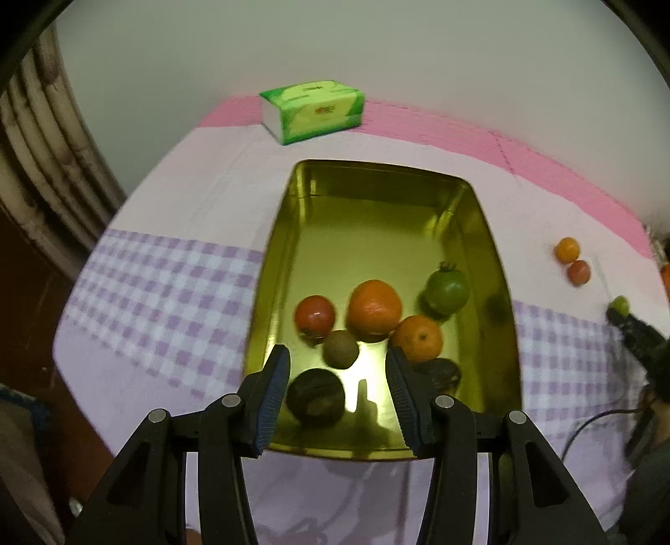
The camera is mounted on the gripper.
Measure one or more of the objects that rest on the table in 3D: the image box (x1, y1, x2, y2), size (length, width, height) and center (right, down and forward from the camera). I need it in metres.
small red tomato: [294, 295, 335, 344]; [0.027, 0.026, 0.027]; [-0.014, 0.035, 0.181] m

